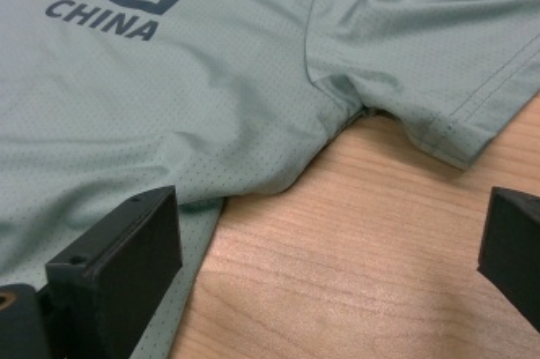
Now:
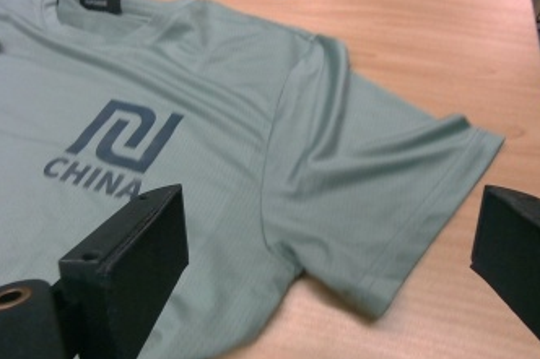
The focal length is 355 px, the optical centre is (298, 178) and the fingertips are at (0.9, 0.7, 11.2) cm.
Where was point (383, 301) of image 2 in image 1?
[470, 148]
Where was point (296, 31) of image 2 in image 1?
out of view
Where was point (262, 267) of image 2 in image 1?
[304, 105]
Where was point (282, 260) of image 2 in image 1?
[331, 97]
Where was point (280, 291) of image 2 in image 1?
[327, 130]
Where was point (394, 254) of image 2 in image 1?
[483, 103]
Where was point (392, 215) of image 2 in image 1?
[479, 63]
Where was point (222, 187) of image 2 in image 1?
[256, 29]
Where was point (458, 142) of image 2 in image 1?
out of view
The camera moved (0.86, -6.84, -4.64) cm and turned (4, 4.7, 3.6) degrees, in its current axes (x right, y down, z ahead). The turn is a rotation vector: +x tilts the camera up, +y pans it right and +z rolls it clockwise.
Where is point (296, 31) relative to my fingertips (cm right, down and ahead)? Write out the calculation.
Match in image 1: out of view, so can't triangulate
Depth by eye ~ 32.2 cm
Right of the camera = (x - centre x) * depth / focal length = (296 - 298) * 32.2 / 355 = -0.2 cm
Down from the camera = (y - centre y) * depth / focal length = (31 - 178) * 32.2 / 355 = -13.3 cm
Offset = (right, down, depth) - fingertips = (-0.2, -13.3, 32.2) - (0.9, 0.7, 11.2) = (-1.1, -14.0, 21.0) cm
Between the fingers? no
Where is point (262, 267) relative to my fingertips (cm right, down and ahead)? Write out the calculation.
Match in image 1: (304, 105)
Lens distortion: small
Without the rotation = (304, 105) rotated by (-4, -4.7, -3.6) degrees = (271, 131)
Parallax in y = 131 - 267 = -136 px
Pixels from centre = 131 - 178 = -47 px
Depth = (focal length * move down - pixels from centre * move ahead) / parallax = (355 * (-6.84) - (-47) * (-4.64)) / (-136) = (-2428.2 - 218.08) / (-136) = -2646.28 / (-136) = 19.5 cm
Right of the camera = (x - centre x) * depth / focal length = (262 - 298) * 19.5 / 355 = -2.0 cm
Down from the camera = (y - centre y) * depth / focal length = (267 - 178) * 19.5 / 355 = 4.9 cm
Offset = (right, down, depth) - fingertips = (-2.0, 4.9, 19.5) - (0.9, 0.7, 11.2) = (-2.9, 4.2, 8.3) cm
Between the fingers? no
